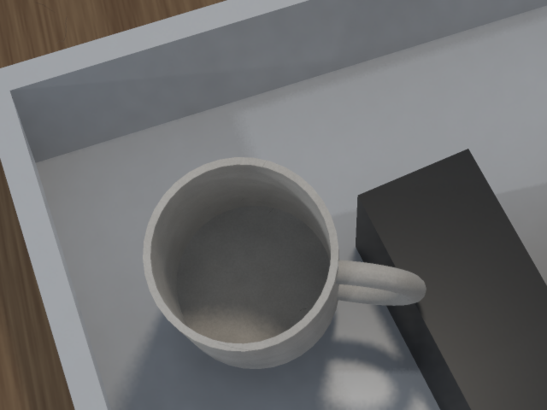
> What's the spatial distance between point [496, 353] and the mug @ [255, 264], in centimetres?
About 11.8 centimeters
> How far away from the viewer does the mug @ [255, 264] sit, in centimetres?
About 73.2 centimeters
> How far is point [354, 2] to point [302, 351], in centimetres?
About 16.8 centimeters
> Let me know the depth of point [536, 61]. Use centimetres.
About 81.1 centimeters
